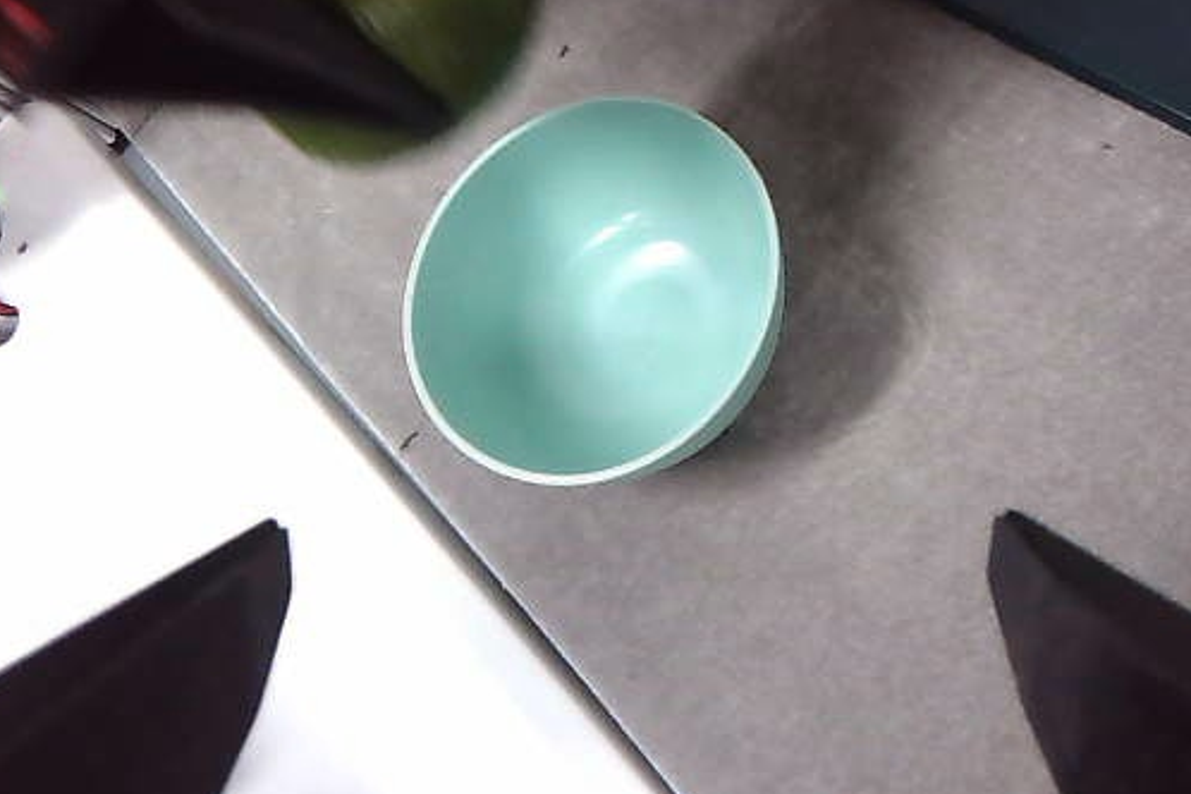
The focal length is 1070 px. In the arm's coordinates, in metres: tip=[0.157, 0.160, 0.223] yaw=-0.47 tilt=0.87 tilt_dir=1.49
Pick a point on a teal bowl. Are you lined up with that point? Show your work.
Teal bowl: at (591, 300)
Where the gripper would land, going straight down: (944, 683)
Error right in the image ≈ -0.103 m
Error up in the image ≈ 0.124 m
Image right, in the arm's axes = (cos(yaw), sin(yaw)) = (cos(-0.47), sin(-0.47)) = (0.892, -0.453)
Image up, in the arm's axes = (-sin(yaw), cos(yaw)) = (0.453, 0.892)
Move = error right × image right + error up × image up = -0.103 × (0.892, -0.453) + 0.124 × (0.453, 0.892) = (-0.036, 0.157) m
New position = tip + move = (0.157, 0.160) + (-0.036, 0.157) = (0.121, 0.317) m
Distance to move = √((-0.036)² + 0.157²) = 0.161 m
Lined up (within 0.02 m)? 0.161 ≥ 0.02, so no
